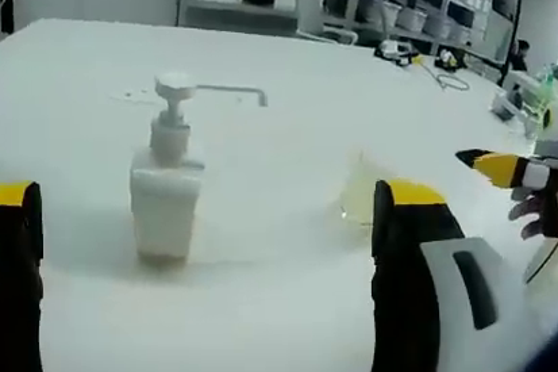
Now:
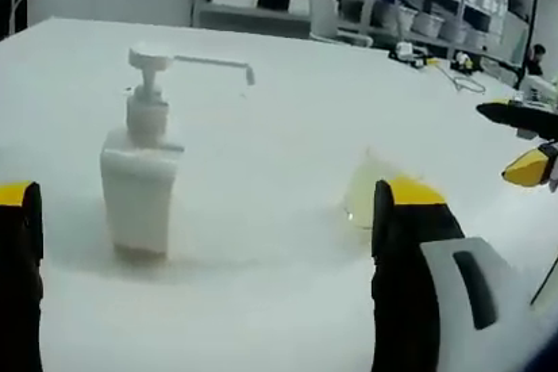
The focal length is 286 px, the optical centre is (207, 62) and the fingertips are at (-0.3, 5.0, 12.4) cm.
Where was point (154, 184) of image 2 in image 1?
[180, 200]
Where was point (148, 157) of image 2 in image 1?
[172, 175]
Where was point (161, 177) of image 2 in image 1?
[186, 194]
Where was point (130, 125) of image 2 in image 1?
[154, 145]
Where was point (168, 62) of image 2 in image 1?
[191, 92]
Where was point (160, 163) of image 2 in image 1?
[183, 180]
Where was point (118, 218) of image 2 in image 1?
[145, 231]
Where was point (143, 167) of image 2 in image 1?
[169, 184]
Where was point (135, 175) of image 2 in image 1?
[162, 192]
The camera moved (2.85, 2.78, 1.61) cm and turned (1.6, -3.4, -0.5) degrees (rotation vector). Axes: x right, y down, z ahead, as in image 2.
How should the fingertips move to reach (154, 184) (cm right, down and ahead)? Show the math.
Match in image 1: (180, 200)
Lens distortion: large, but it has little effect on this depth
Without the rotation = (180, 200) rotated by (-1.6, 3.4, 0.5) degrees = (196, 209)
Disparity in x = 196 - 154 = 42 px
Pixels from centre = 196 - 207 = -11 px
Depth = (focal length * move right - pixels from centre * move ahead) / disparity = (286 * 2.85 - (-11) * 1.61) / 42 = (815.1 - (-17.71)) / 42 = 832.81 / 42 = 19.8 cm
Right of the camera: about -4.0 cm
Down from the camera: about 9.2 cm
Offset = (right, down, depth) - fingertips = (-4.0, 9.2, 19.8) - (-0.3, 5.0, 12.4) = (-3.7, 4.2, 7.4) cm
Between the fingers? no
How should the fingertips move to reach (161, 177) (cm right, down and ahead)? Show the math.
Match in image 1: (186, 194)
Lens distortion: small
Without the rotation = (186, 194) rotated by (-1.6, 3.4, 0.5) degrees = (202, 203)
Disparity in x = 202 - 161 = 41 px
Pixels from centre = 202 - 207 = -5 px
Depth = (focal length * move right - pixels from centre * move ahead) / disparity = (286 * 2.85 - (-5) * 1.61) / 41 = (815.1 - (-8.05)) / 41 = 823.15 / 41 = 20.1 cm
Right of the camera: about -3.5 cm
Down from the camera: about 8.7 cm
Offset = (right, down, depth) - fingertips = (-3.5, 8.7, 20.1) - (-0.3, 5.0, 12.4) = (-3.2, 3.7, 7.7) cm
Between the fingers? no
